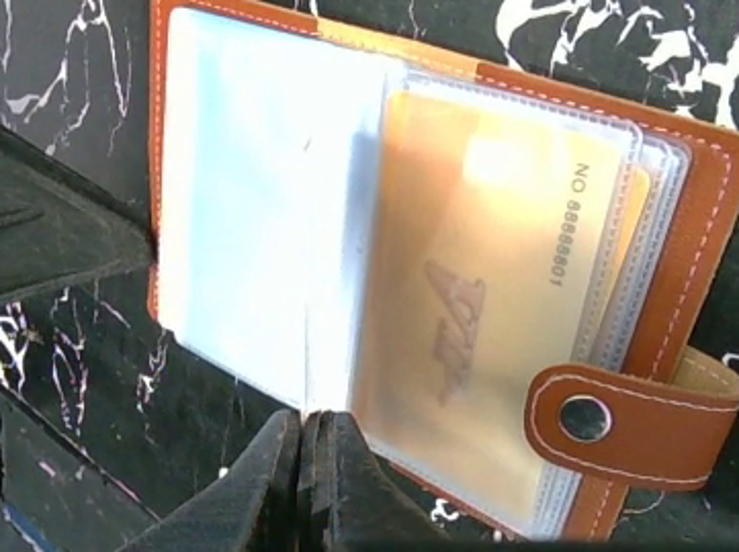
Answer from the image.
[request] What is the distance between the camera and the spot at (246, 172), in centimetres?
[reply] That's 20.7 cm.
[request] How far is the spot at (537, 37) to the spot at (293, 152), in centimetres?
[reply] Approximately 6.4 cm.
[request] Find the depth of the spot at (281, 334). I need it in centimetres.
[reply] I'd estimate 21.2 cm.
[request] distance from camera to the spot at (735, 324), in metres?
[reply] It's 0.154 m away.
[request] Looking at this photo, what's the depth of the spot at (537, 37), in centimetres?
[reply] Maybe 16.6 cm.
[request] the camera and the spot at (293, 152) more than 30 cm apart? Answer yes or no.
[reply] No.
